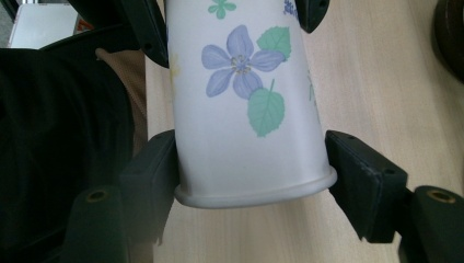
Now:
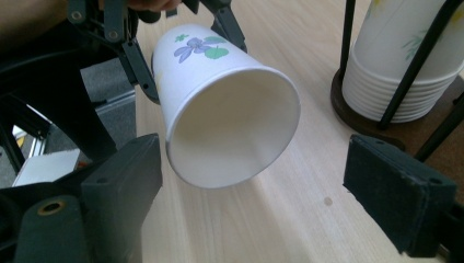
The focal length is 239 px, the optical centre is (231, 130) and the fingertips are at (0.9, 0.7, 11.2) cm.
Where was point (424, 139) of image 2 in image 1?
out of view
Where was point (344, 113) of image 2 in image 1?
[451, 42]
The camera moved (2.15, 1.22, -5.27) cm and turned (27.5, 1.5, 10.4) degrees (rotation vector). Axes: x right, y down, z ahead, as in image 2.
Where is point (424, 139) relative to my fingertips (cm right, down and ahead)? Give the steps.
Match in image 1: out of view, so can't triangulate
Depth by eye: about 18.0 cm
Right of the camera: about 14.7 cm
Down from the camera: about 0.7 cm
From the fingertips = (right, down, depth) - fingertips = (14.7, 0.7, 18.0) - (0.9, 0.7, 11.2) = (13.8, 0.0, 6.8) cm
Would closing now pinch that exact spot? no
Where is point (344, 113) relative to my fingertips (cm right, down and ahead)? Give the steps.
Match in image 1: (451, 42)
Lens distortion: small
With the camera's turn undone = (451, 42) rotated by (-27.5, -1.5, -10.4) degrees = (414, 127)
Shift in x = 414 - 344 = 70 px
Pixels from centre = 414 - 231 = 183 px
Depth = (focal length * move right - pixels from centre * move ahead) / shift = (239 * 2.15 - 183 * (-5.27)) / 70 = (513.85 - (-964.41)) / 70 = 1478.26 / 70 = 21.1 cm
Right of the camera = (x - centre x) * depth / focal length = (344 - 231) * 21.1 / 239 = 10.0 cm
Down from the camera = (y - centre y) * depth / focal length = (113 - 130) * 21.1 / 239 = -1.5 cm
From the fingertips = (right, down, depth) - fingertips = (10.0, -1.5, 21.1) - (0.9, 0.7, 11.2) = (9.1, -2.2, 9.9) cm
Would closing now pinch that exact spot? no
